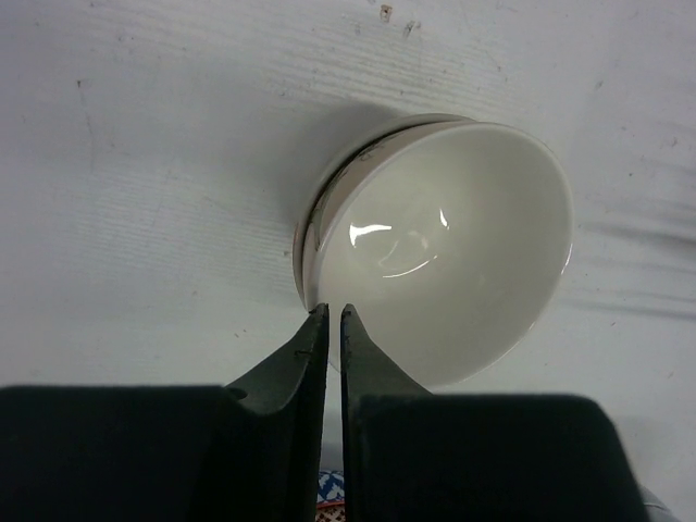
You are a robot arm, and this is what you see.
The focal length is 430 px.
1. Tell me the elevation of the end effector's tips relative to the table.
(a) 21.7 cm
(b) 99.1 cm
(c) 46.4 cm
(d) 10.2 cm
d
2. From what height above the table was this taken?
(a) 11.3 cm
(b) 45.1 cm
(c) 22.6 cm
c
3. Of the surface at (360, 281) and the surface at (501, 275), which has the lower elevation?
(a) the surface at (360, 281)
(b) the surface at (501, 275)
a
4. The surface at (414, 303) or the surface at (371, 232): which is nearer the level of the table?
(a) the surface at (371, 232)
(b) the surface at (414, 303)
a
